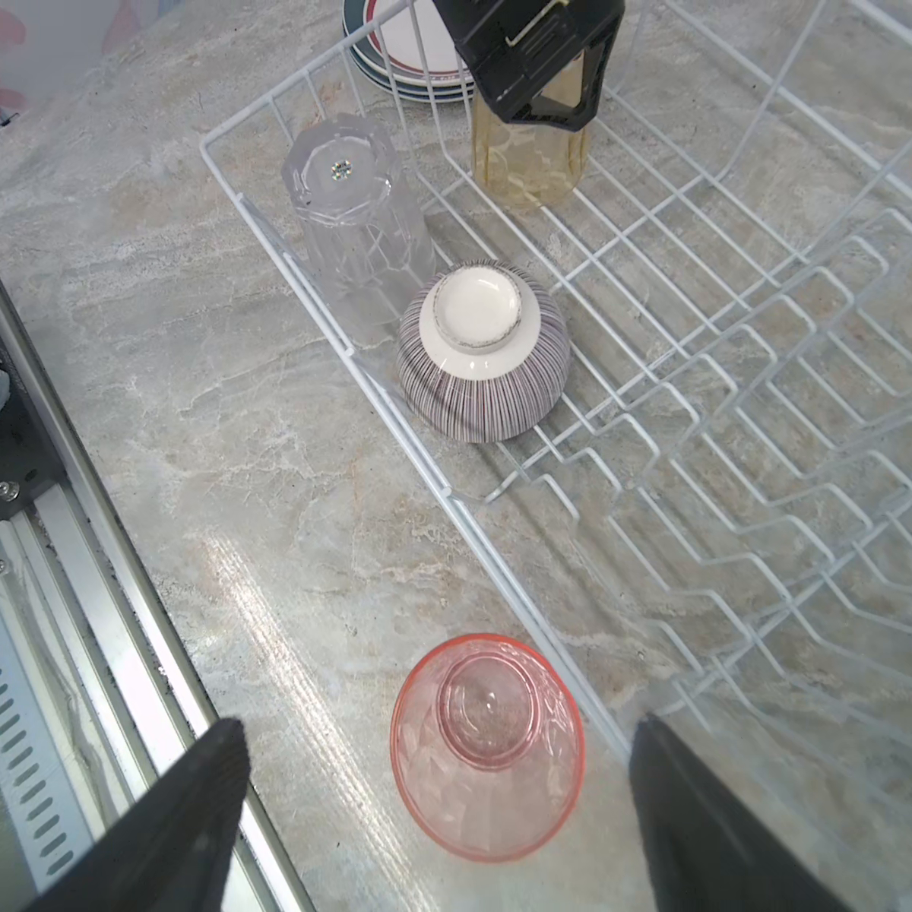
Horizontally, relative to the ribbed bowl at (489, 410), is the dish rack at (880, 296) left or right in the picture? right
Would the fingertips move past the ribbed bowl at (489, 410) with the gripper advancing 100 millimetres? nope
